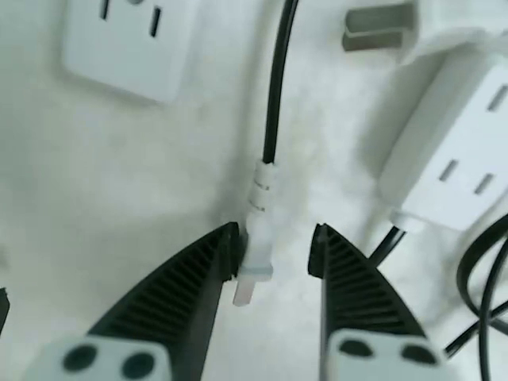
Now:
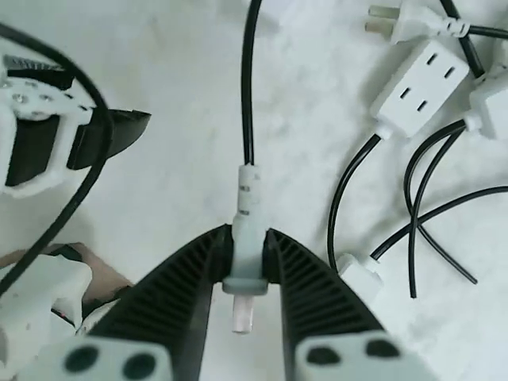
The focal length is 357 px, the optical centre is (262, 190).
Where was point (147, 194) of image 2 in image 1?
hidden
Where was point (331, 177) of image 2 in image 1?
hidden
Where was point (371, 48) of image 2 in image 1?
[363, 74]
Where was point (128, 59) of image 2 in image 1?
out of view
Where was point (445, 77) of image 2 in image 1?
out of view
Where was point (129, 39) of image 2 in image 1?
out of view
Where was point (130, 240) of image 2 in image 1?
out of view
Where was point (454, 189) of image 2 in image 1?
out of view
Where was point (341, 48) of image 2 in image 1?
[306, 90]
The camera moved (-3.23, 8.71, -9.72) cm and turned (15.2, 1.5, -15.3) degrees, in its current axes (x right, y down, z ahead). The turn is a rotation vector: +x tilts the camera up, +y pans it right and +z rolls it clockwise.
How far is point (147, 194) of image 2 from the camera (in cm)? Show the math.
Match in image 1: hidden, so can't triangulate
Estimated depth ≈ 23.9 cm
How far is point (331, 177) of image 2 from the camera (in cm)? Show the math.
Match in image 1: hidden, so can't triangulate
Estimated depth ≈ 22.7 cm
